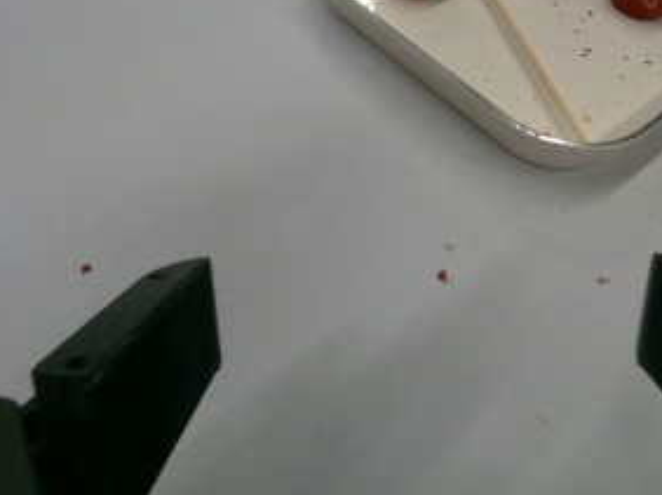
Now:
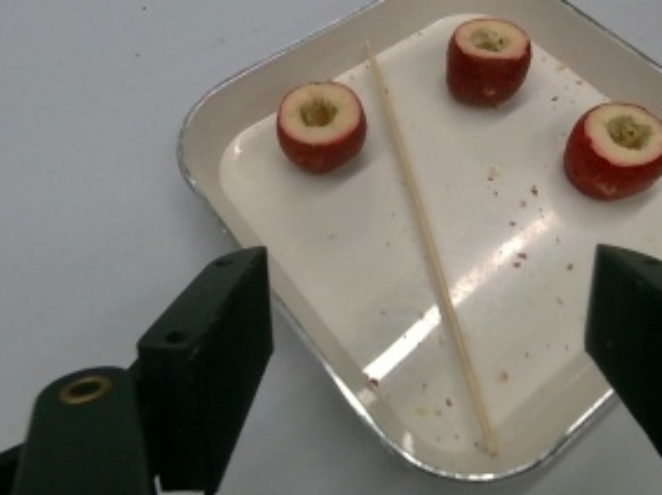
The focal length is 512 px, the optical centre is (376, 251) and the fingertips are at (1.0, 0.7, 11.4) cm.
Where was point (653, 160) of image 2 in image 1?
out of view
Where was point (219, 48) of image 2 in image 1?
out of view
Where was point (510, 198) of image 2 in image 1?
[572, 17]
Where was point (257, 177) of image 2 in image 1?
out of view
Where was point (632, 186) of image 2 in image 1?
out of view
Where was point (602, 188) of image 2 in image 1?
[646, 2]
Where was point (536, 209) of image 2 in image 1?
[594, 24]
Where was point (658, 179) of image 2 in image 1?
out of view
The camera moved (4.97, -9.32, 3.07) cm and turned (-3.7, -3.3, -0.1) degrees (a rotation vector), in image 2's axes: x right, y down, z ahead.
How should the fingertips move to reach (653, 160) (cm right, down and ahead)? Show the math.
In image 1: out of view, so can't triangulate
Depth by eye: about 15.1 cm
Right of the camera = (x - centre x) * depth / focal length = (653 - 376) * 15.1 / 512 = 8.2 cm
Down from the camera = (y - centre y) * depth / focal length = (160 - 251) * 15.1 / 512 = -2.7 cm
Offset = (right, down, depth) - fingertips = (8.2, -2.7, 15.1) - (1.0, 0.7, 11.4) = (7.2, -3.4, 3.7) cm
Between the fingers? no
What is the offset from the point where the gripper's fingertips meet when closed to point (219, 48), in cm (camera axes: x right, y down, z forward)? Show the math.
In image 1: out of view, so can't triangulate
Depth by eye: about 20.6 cm
Right of the camera: about -6.4 cm
Down from the camera: about -8.3 cm
Offset = (right, down, depth) - fingertips = (-6.4, -8.3, 20.6) - (1.0, 0.7, 11.4) = (-7.4, -9.0, 9.2) cm
Between the fingers? no
